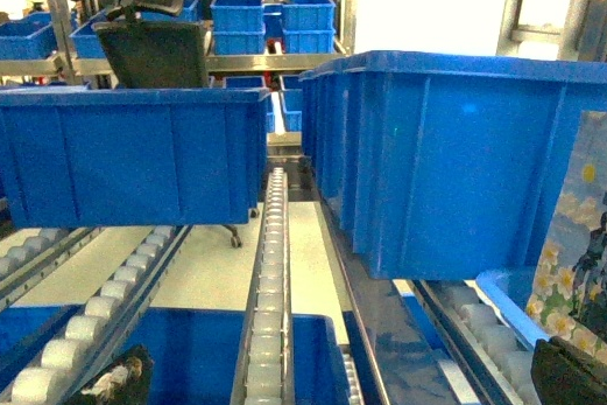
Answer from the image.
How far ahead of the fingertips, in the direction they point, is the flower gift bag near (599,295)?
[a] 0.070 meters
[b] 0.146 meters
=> b
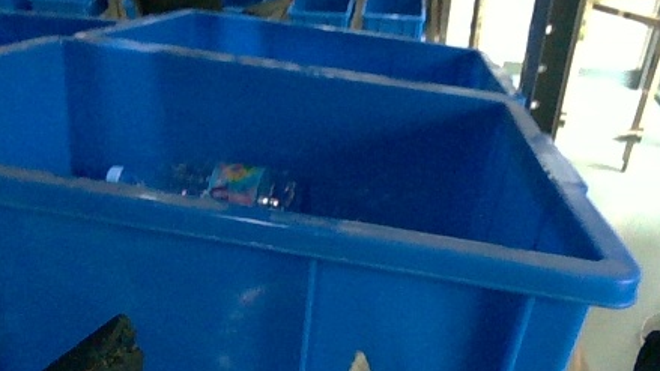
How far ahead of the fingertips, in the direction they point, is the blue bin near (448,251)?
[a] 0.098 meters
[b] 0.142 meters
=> b
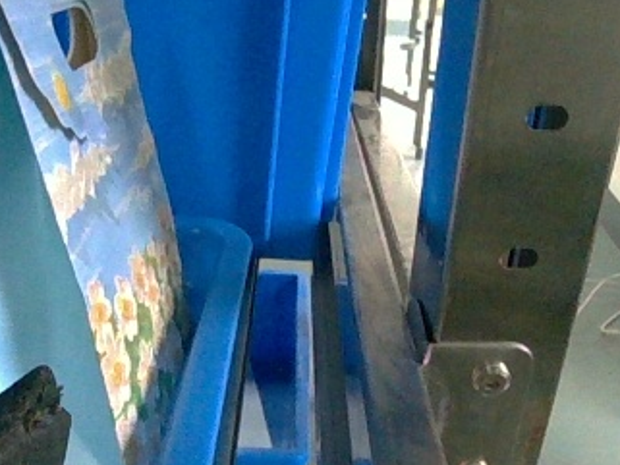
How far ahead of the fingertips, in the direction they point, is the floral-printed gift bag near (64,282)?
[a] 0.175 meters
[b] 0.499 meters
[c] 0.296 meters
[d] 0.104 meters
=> d
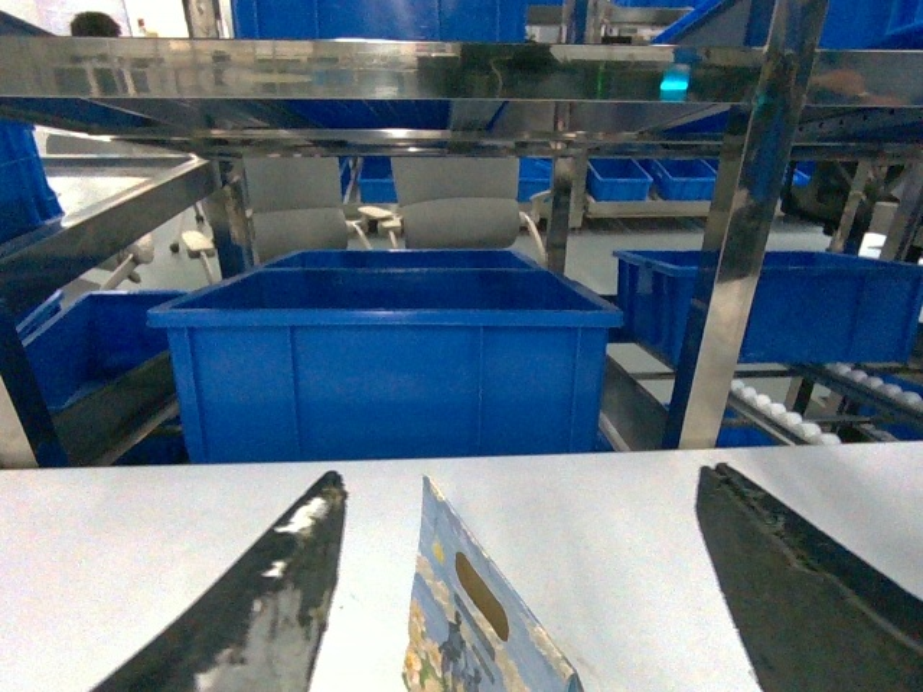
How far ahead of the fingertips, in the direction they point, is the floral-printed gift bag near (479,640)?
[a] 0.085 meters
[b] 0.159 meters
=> a
